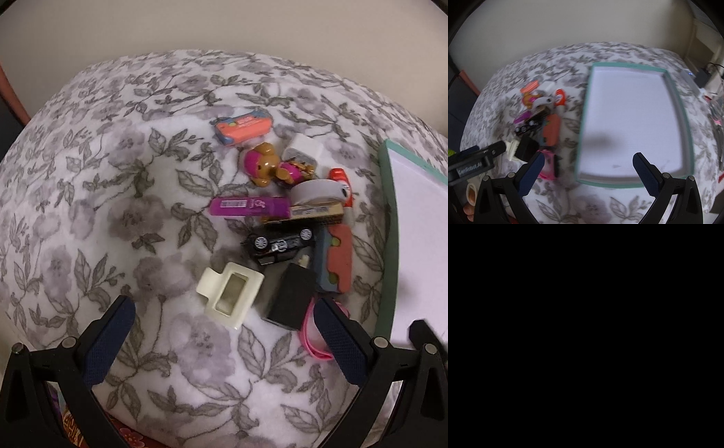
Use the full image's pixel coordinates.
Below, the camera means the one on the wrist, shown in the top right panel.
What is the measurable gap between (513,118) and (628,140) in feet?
1.027

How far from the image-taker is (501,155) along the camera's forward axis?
0.214 m

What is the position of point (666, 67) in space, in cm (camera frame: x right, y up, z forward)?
(28.8, 19.8, 27.2)

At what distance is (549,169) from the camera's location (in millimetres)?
171

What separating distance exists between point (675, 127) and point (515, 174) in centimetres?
28.3

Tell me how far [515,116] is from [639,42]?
600 mm

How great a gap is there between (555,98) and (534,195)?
0.797ft

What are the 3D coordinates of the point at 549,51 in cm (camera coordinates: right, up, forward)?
(-19.6, 36.1, 43.4)

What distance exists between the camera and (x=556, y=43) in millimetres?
433

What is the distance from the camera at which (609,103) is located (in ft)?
0.760

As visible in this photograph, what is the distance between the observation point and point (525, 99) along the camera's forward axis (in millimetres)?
244

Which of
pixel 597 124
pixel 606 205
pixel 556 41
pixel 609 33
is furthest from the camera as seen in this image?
pixel 556 41

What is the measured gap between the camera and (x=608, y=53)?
0.335 m

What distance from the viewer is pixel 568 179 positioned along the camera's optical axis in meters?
0.174

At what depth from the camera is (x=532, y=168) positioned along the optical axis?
0.258 feet

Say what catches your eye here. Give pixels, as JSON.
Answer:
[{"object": "teal-rimmed white tray", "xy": [685, 120]}]

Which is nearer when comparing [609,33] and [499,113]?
[499,113]

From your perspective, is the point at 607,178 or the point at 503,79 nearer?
the point at 607,178
